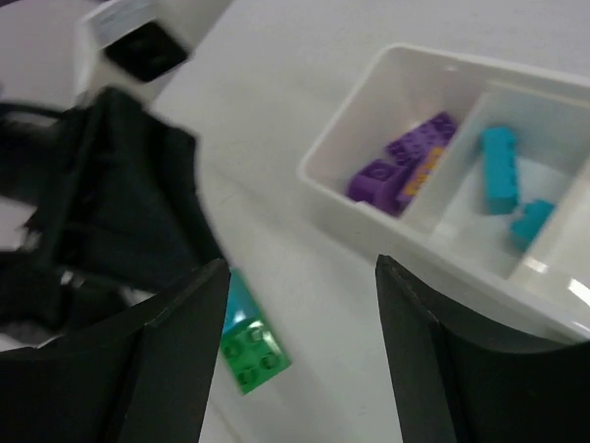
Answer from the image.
Looking at the gripper, is the white tray at (328, 168) off to its left or its right?

right

How far away along the pointing direction is the white tray at (328, 168) from the gripper fingertips (mm)?

about 162 mm

